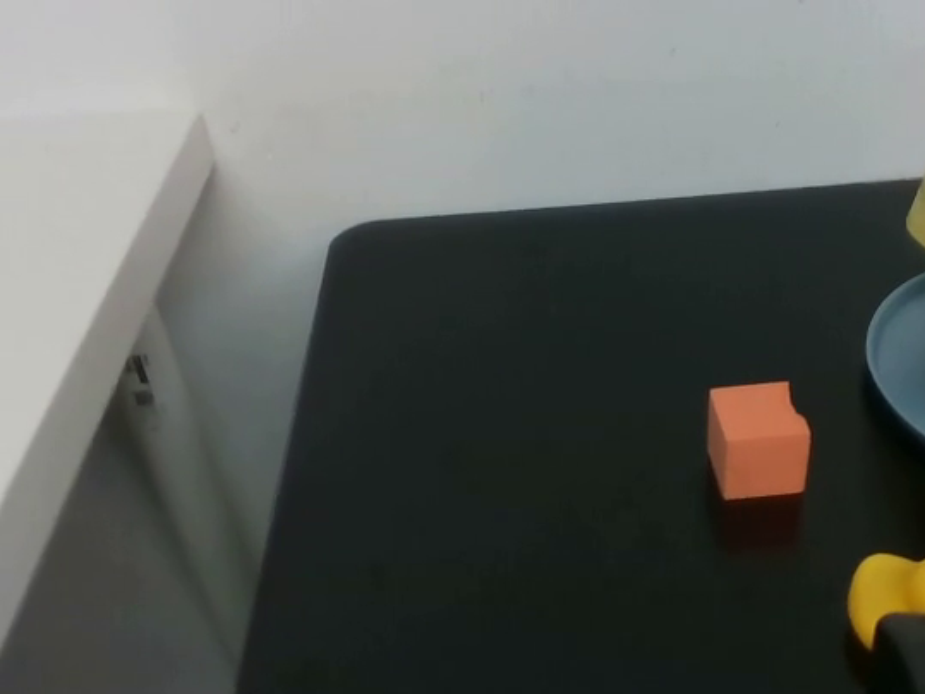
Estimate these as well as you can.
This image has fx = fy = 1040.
> What's the actual width across the orange cube? Give it in m. Use a full sentence.
The real width of the orange cube is roughly 0.050 m.
